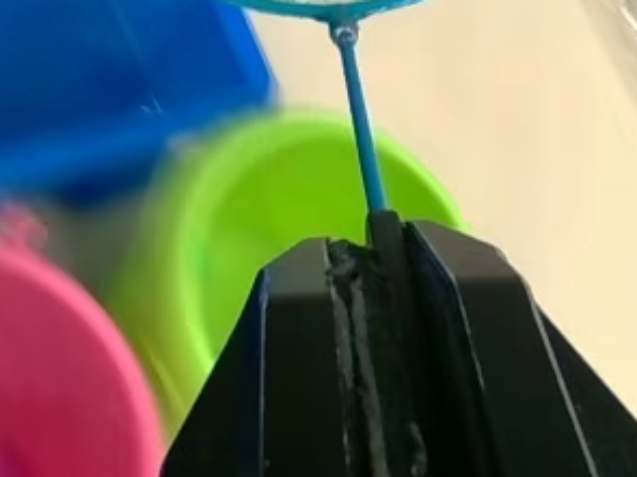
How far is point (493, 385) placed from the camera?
6.5 cm

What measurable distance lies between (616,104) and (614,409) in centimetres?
48.3

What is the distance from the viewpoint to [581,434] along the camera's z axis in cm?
6.3

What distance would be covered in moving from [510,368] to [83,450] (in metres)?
0.168

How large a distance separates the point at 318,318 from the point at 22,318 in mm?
153

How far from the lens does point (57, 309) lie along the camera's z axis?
7.98 inches

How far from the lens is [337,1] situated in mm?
177

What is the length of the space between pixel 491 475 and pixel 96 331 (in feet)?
0.512

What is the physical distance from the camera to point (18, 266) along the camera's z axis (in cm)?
19.6

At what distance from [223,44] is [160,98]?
4.2 centimetres

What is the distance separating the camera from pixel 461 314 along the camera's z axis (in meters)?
0.070

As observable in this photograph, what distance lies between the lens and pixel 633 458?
6.3 cm

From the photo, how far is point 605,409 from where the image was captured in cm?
6.6

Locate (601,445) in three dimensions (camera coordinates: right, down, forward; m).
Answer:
(0.021, 0.015, 0.063)

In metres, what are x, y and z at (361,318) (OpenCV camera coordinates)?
(0.004, 0.007, 0.075)

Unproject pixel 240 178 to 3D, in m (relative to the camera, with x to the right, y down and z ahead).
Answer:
(-0.022, -0.017, 0.240)

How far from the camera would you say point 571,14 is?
1.681 feet
